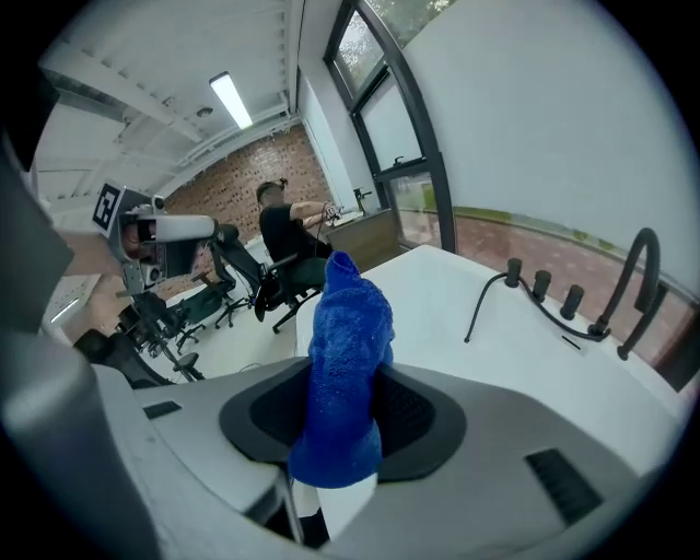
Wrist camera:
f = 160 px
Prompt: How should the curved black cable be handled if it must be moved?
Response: Lift it gently, without pulling sharply

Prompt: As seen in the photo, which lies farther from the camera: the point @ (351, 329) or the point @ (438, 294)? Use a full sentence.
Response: Depth comparison of the point @ (351, 329) and the point @ (438, 294): the farther is the point @ (438, 294).

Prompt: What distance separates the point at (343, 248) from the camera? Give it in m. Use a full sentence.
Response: In camera coordinates, the point at (343, 248) has a depth of 1.01m.

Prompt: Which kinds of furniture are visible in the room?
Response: Office chairs and tables

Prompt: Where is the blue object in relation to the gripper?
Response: Between the gripper's jaws

